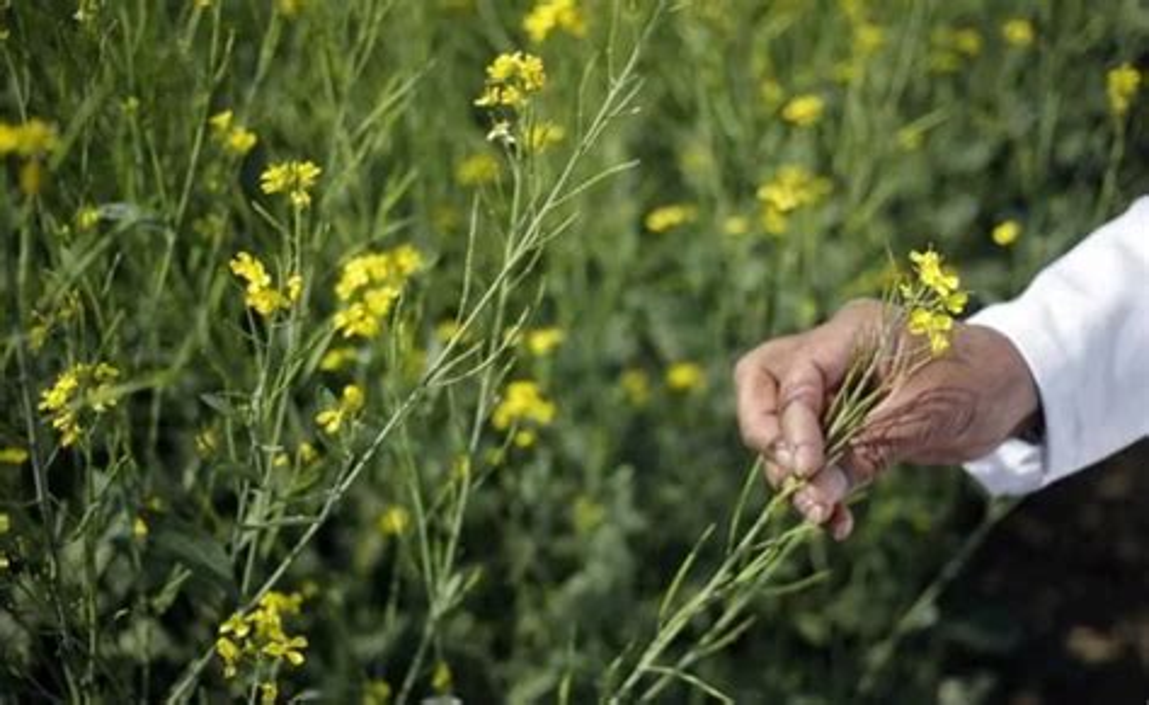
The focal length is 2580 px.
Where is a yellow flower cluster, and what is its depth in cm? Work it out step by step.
Location: (932, 299)
Edge pixels: (927, 250), (939, 354)
Size in pixels = √((939 − 927)² + (354 − 250)²) = 105 px
Physical size ≈ 4.3 cm
Depth = focal length × physical size ÷ size in pixels = 2580 × 4.3 ÷ 105 = 105.7 cm
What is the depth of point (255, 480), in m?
1.084
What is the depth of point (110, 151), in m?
1.269
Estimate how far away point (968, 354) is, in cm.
115.6
